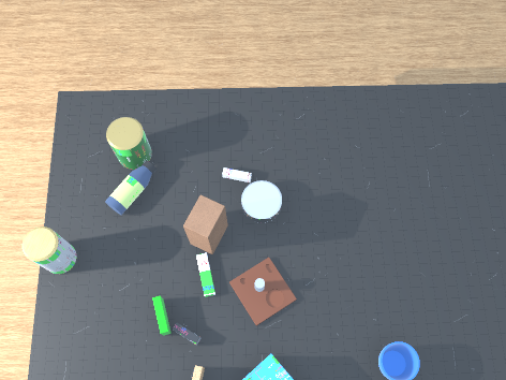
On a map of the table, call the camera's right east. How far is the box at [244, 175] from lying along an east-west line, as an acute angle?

12°.

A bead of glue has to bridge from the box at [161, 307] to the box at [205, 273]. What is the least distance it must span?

81 mm.

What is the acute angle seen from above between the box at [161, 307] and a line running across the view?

74°.

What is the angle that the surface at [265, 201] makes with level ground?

0°.

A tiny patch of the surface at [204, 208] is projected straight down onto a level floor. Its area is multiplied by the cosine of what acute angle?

0°.

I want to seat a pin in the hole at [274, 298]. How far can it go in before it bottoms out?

4 mm.

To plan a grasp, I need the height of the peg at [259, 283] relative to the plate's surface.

40 mm.

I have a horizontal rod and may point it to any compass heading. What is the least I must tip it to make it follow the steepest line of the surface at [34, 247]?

0°.

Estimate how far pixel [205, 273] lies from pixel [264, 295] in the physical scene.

127 mm.

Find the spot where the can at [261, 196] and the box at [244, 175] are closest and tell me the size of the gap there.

12 mm.

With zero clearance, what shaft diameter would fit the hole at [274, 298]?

37 mm.

